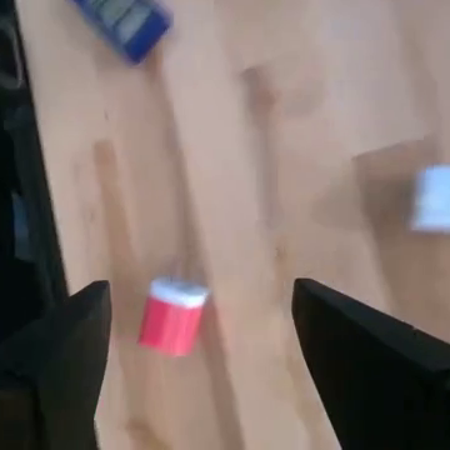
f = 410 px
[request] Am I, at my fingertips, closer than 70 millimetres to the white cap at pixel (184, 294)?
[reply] No.
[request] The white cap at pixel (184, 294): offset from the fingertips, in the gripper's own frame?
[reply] Left by 4 millimetres, down by 53 millimetres, forward by 90 millimetres.
